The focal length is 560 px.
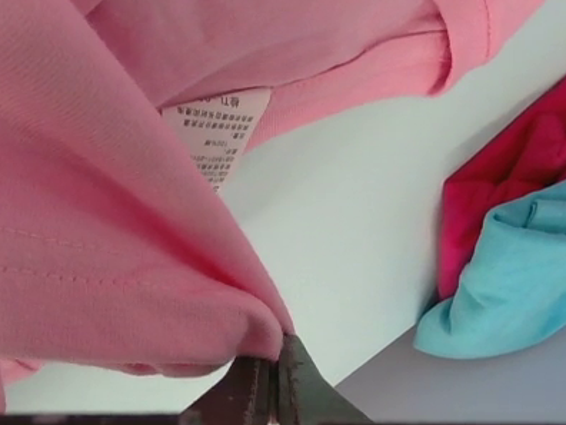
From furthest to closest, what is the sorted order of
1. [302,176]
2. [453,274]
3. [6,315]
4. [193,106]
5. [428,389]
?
[428,389]
[453,274]
[302,176]
[193,106]
[6,315]

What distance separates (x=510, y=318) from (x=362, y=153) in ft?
0.459

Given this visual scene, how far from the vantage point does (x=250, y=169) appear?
186 millimetres

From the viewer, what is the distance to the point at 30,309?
115 mm

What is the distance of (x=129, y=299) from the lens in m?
0.122

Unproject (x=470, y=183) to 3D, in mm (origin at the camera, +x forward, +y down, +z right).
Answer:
(267, -13, 92)

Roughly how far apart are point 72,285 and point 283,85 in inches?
3.25

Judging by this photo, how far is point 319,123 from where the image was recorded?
0.192m

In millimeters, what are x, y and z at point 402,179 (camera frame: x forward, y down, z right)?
(246, -14, 53)

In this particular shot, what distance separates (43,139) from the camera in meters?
0.114

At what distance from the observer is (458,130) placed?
248 mm

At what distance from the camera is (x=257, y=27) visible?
0.144 metres

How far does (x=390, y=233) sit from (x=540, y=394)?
0.193 metres

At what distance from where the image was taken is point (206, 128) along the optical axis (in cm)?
15.3

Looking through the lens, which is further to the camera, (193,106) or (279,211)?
(279,211)

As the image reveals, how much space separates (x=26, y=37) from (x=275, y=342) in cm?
8.6

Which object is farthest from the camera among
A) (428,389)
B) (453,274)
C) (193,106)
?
(428,389)

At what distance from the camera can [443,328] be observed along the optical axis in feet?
1.050

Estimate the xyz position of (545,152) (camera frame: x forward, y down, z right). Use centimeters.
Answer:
(25.6, -2.8, 12.3)

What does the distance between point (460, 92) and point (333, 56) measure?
8.9cm

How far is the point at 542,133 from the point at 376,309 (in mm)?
131

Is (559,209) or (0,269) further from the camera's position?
(559,209)

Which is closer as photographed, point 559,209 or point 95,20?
point 95,20
